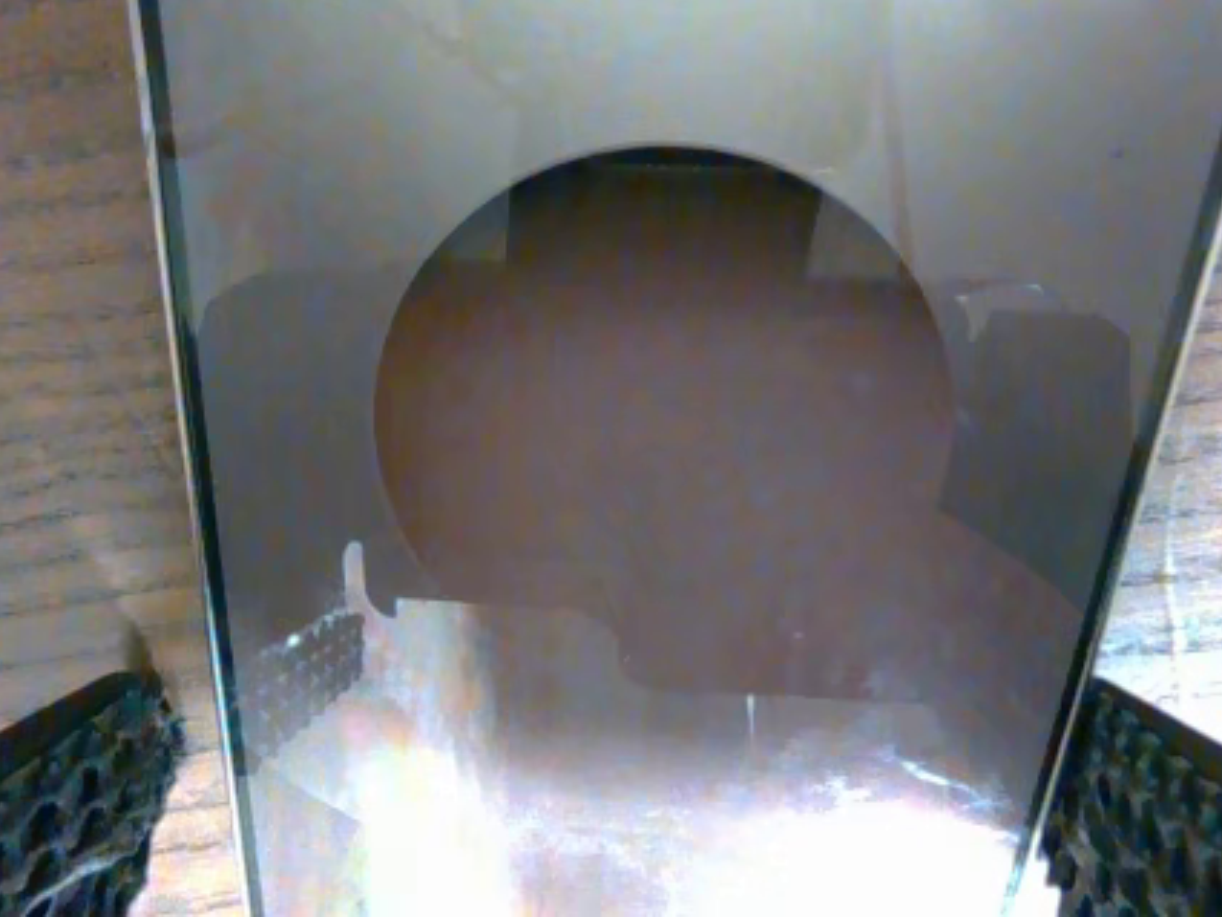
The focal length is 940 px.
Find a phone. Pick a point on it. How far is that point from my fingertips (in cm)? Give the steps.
Where the fingertips would meet: pixel (598, 732), depth ≈ 9.5 cm
Phone: pixel (694, 185), depth ≈ 7.6 cm
Ahead = object depth − fingertip depth = 7.6 − 9.5 = -1.9 cm
Right of the fingertips ≈ 0.8 cm
Down from the fingertips ≈ -5.1 cm
Distance = √(ahead² + right² + down²) = √((-1.9)² + 0.8² + (-5.1)²) = 5.5 cm
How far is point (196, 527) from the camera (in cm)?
8.9
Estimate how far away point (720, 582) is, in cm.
9.0
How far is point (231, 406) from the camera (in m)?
0.084
